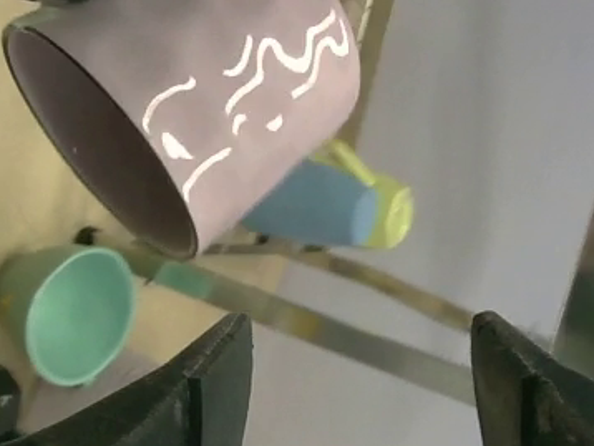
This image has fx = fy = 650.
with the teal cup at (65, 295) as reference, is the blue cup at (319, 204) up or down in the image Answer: up
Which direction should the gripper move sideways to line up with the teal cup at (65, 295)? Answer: left
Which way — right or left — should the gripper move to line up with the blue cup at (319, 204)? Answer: left
